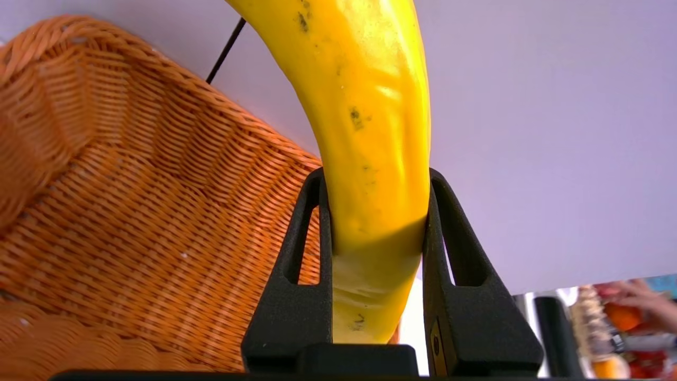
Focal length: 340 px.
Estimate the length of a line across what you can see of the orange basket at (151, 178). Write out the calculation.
True span ≈ 17.5 cm
Edges: (78, 320), (176, 64)
Span in pixels = √((176 - 78)² + (320 - 64)²) = 274 px
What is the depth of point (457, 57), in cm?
18.9
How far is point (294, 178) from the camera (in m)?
0.278
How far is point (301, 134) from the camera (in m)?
0.264
